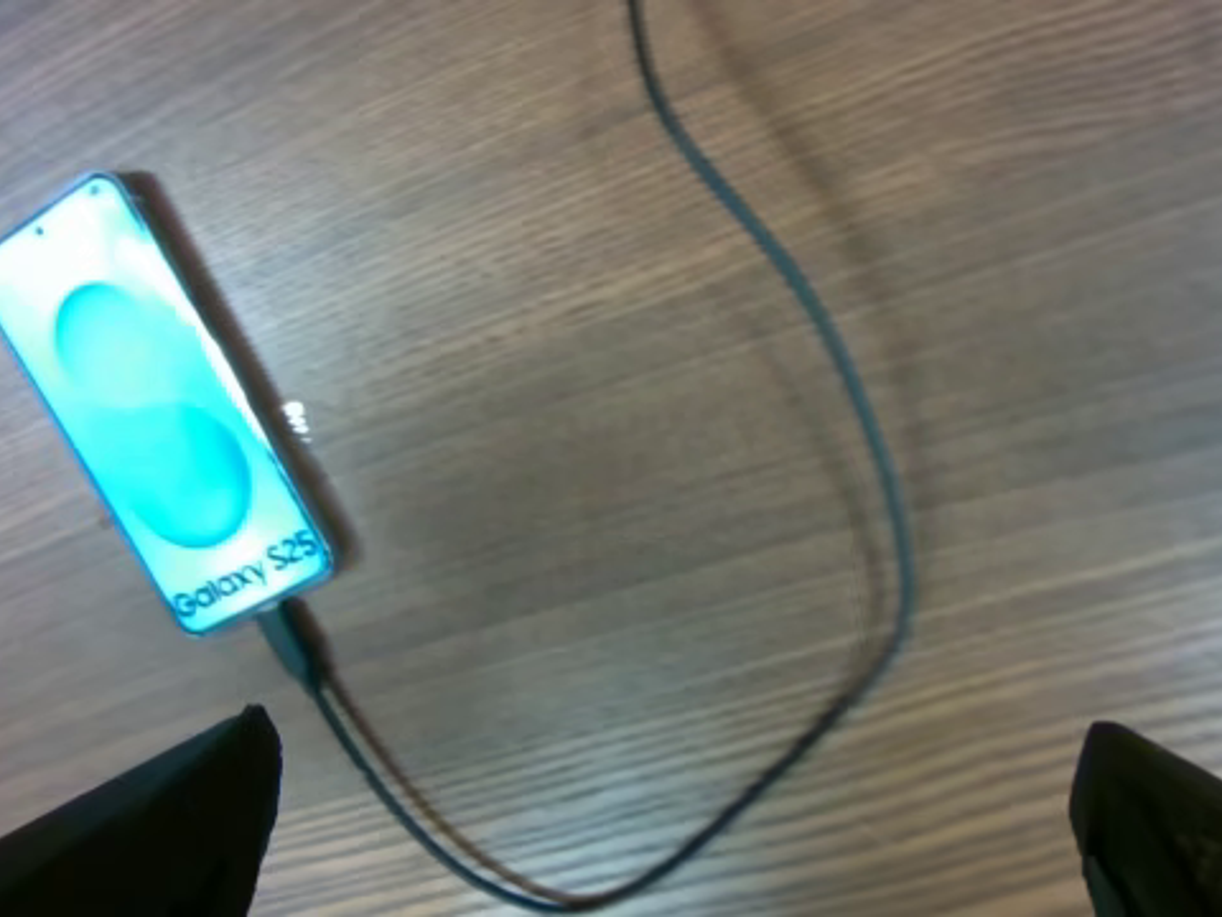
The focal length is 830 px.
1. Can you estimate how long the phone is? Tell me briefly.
Based on the photo, the length of the phone is estimated at 0.146 m.
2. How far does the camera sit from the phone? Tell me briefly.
The phone lies at roughly 0.268 m from the camera.
